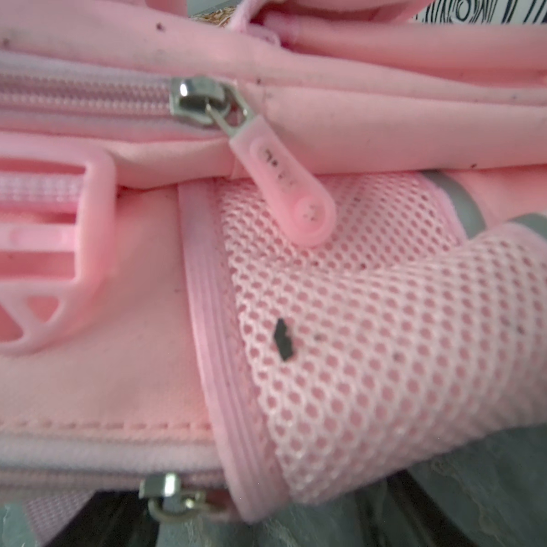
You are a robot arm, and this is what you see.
From the wrist camera's view, if the gripper slides left, is it moving toward or away from the pink buckle?
Answer: Toward.
Which way should the camera pan to bring the pink buckle to the centre of the view, left or right?
Answer: Left.
